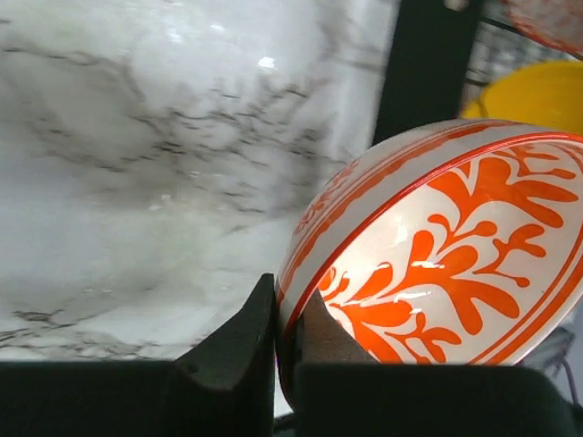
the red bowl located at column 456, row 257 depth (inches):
6.8
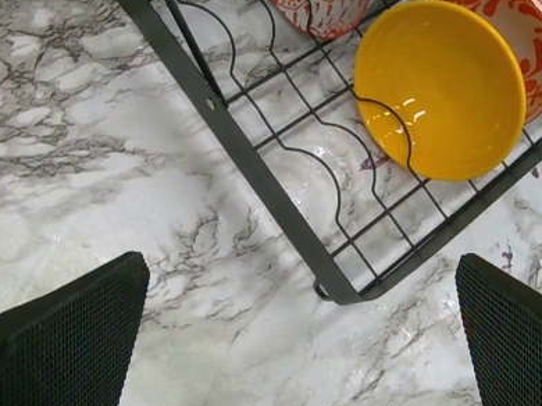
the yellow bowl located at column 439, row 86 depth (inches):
14.2
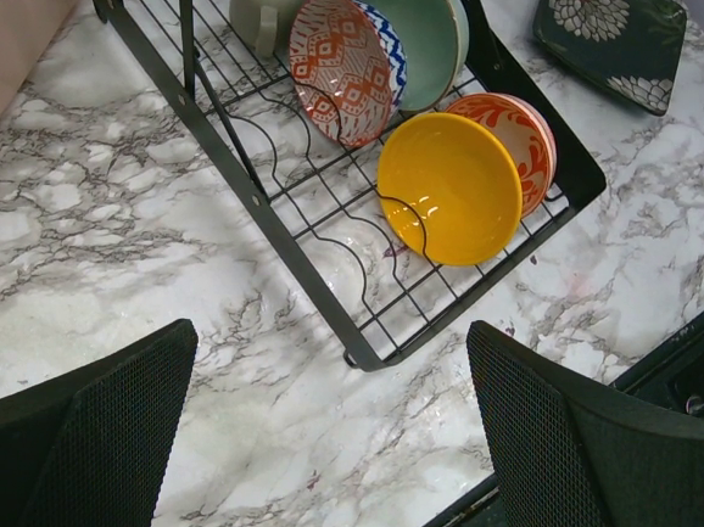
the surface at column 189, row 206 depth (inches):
15.4
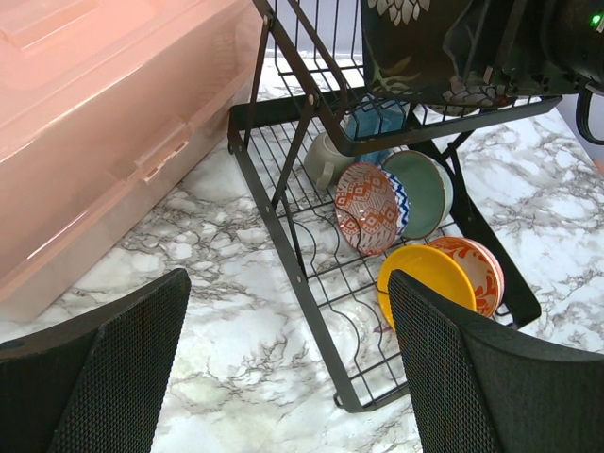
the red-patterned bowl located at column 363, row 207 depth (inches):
20.2
